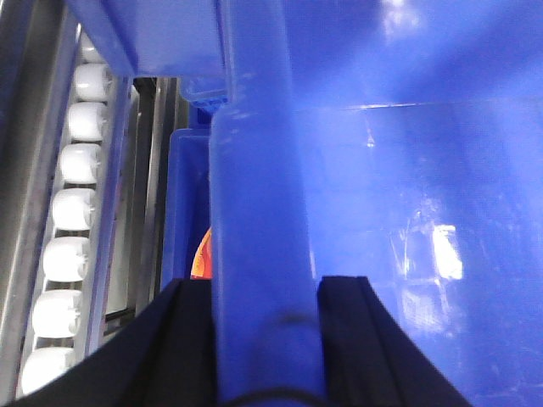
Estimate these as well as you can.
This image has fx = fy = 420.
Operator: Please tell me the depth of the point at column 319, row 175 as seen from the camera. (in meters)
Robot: Maybe 0.287 m.
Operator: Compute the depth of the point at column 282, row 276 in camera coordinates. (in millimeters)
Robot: I'd say 83 mm.
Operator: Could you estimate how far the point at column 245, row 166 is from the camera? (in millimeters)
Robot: Maybe 95 mm.
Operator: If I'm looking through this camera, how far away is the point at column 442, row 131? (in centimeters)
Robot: I'd estimate 29.5 cm.
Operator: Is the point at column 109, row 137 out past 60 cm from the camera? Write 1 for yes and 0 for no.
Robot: 0
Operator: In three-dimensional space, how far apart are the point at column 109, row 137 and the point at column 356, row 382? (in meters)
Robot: ~0.301 m
